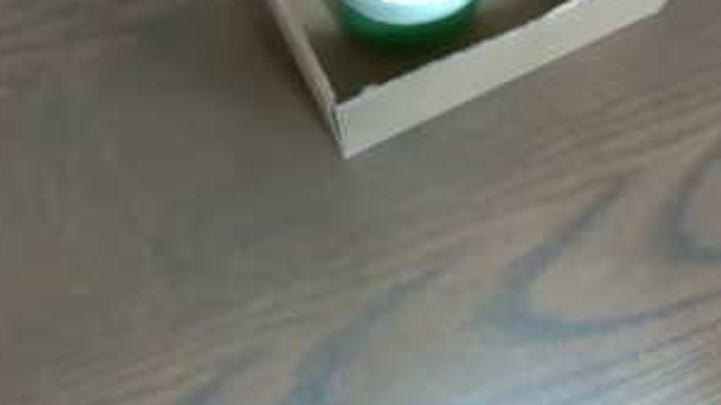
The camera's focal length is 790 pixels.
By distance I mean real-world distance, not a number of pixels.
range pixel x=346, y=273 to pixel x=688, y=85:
21 cm
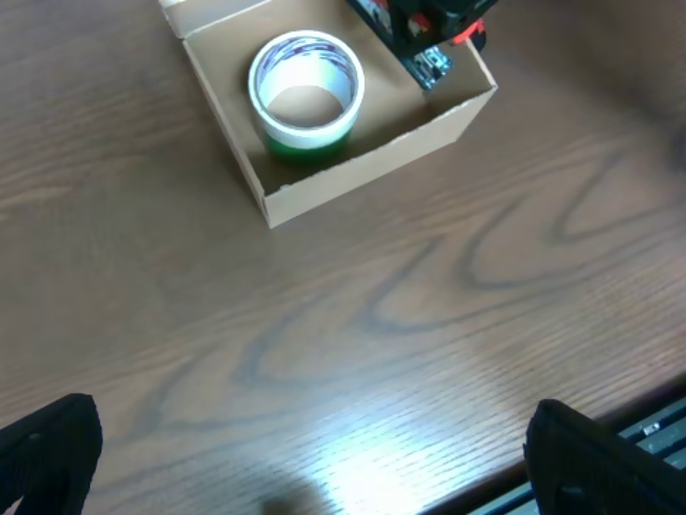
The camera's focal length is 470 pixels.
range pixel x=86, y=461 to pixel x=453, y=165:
40 cm
